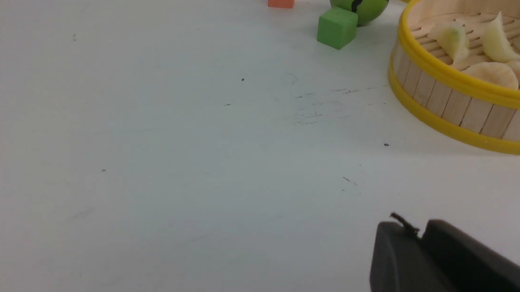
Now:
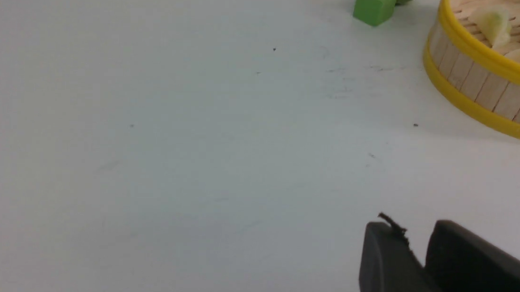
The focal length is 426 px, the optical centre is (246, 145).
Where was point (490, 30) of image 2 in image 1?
[449, 45]
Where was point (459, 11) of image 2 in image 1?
[419, 28]
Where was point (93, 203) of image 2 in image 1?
[68, 257]
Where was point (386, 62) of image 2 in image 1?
[353, 83]
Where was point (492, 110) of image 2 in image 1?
[459, 124]
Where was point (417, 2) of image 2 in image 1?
[378, 21]
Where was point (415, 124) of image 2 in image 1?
[386, 144]
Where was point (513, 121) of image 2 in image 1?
[480, 134]
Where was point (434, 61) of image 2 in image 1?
[398, 80]
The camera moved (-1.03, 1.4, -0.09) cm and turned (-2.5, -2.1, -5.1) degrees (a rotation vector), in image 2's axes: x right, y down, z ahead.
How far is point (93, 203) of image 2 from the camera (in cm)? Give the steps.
Same point in image 1: (68, 257)
Lens distortion: small
Corrected for the turn = (68, 257) rotated by (2.5, 2.1, 5.1) degrees = (79, 221)
Shift in y = 221 - 203 = 18 px
Pixels from centre = 221 - 145 = 76 px
Depth = (focal length * move down - pixels from centre * move ahead) / shift = (426 * 1.4 - 76 * (-0.09)) / 18 = (596.4 - (-6.84)) / 18 = 603.24 / 18 = 33.5 cm
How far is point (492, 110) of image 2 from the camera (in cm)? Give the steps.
Same point in image 1: (459, 124)
Lens distortion: small
Corrected for the turn = (459, 124) rotated by (2.5, 2.1, 5.1) degrees = (481, 125)
Shift in y = 125 - 110 = 15 px
Pixels from centre = 125 - 145 = -20 px
Depth = (focal length * move down - pixels from centre * move ahead) / shift = (426 * 1.4 - (-20) * (-0.09)) / 15 = (596.4 - 1.8) / 15 = 594.6 / 15 = 39.6 cm
